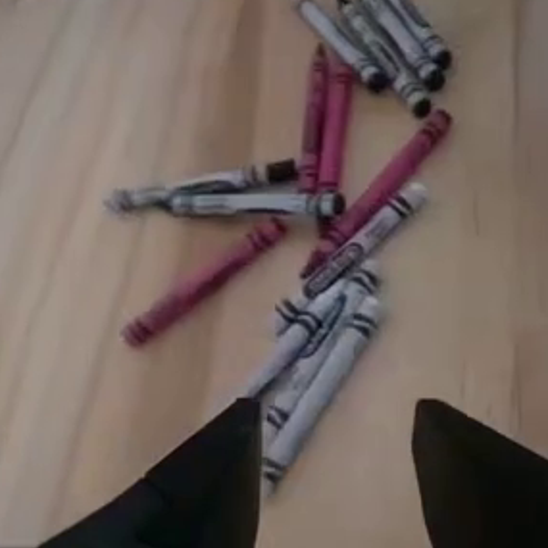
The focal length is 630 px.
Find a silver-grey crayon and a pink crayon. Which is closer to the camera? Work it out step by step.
Silver-grey crayon: at (293, 435), depth ≈ 21.2 cm
Pink crayon: at (199, 287), depth ≈ 25.2 cm
Depths: 21.2 < 25.2
Answer: silver-grey crayon
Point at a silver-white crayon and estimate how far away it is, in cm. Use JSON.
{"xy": [323, 204], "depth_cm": 24.3}
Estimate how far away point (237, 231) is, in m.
0.267
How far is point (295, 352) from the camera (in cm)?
23.0
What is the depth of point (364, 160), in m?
0.264
